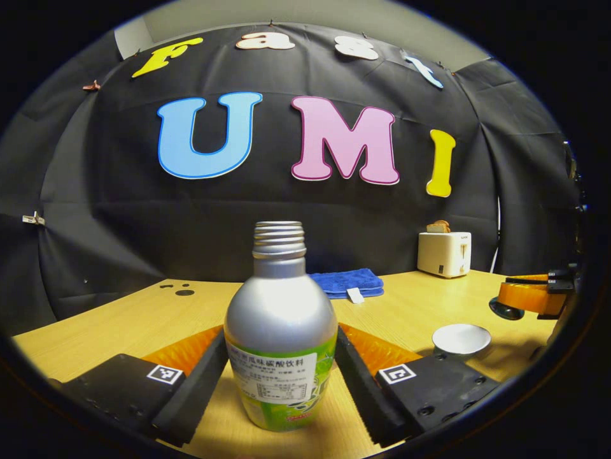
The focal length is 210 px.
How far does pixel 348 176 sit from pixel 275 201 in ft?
0.729

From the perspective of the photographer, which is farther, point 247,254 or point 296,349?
point 247,254

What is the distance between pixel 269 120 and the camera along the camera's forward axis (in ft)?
1.555

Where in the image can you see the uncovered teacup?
(459, 338)

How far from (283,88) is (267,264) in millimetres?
618

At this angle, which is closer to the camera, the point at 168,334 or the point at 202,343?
the point at 202,343

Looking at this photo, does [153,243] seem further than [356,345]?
Yes

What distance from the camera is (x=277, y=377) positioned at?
0.245ft

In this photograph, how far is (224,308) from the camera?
37.6 centimetres

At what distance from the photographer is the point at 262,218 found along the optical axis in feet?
1.754

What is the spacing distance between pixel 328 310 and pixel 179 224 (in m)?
0.534

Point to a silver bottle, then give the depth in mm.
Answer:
[282, 331], 79 mm

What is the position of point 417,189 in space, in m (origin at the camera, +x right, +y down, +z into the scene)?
(0.402, -0.161, 0.631)

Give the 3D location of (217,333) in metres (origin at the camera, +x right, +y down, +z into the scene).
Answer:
(-0.057, 0.081, 0.112)

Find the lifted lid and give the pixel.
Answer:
(504, 310)

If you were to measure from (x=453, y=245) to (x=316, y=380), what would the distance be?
692 mm

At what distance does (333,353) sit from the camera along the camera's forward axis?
3.76 inches

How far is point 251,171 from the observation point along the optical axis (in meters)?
0.496

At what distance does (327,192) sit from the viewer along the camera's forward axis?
557 millimetres

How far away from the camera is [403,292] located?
48.1 cm

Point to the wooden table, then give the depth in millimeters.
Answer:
[142,319], 258 millimeters
